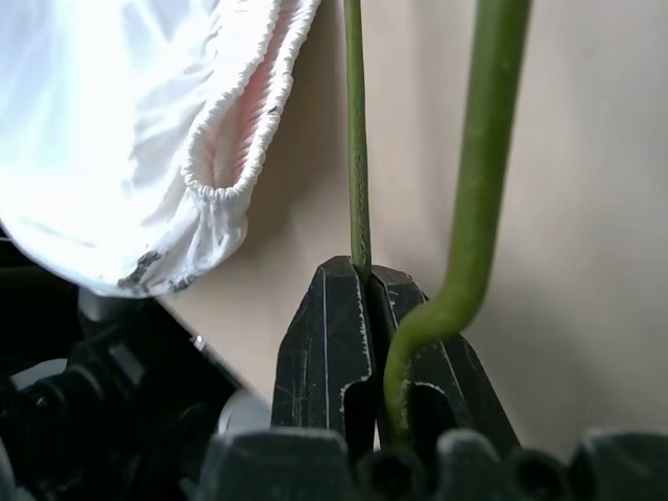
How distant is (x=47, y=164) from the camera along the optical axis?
0.224 m

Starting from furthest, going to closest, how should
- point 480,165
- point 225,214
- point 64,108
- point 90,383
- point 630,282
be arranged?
point 90,383 → point 64,108 → point 225,214 → point 630,282 → point 480,165

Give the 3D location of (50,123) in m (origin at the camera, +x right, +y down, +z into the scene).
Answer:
(-0.154, -0.069, 0.223)

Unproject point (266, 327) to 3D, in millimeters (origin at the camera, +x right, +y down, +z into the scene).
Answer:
(-22, 28, 144)

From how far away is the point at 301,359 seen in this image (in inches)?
2.46

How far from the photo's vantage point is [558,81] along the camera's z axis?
0.094m

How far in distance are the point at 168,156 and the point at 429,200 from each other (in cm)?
10.2

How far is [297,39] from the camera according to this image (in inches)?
4.63

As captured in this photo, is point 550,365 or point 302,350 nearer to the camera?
point 302,350

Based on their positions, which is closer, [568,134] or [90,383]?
[568,134]

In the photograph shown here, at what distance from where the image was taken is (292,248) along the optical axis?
0.438 feet

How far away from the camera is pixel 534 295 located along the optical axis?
10.0 cm

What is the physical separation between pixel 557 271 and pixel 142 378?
0.295m

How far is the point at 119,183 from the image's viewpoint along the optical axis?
0.177m

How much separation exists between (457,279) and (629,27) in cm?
7.5

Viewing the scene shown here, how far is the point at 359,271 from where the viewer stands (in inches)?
3.55

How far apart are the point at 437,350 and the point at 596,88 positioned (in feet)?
0.237

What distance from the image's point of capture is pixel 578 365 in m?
0.096

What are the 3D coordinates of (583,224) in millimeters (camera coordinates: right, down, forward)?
(59, -5, 94)

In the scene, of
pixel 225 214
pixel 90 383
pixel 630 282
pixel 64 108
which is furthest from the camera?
pixel 90 383

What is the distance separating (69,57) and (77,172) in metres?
0.060

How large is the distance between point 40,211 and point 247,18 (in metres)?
0.166

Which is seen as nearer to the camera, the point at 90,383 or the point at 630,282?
the point at 630,282
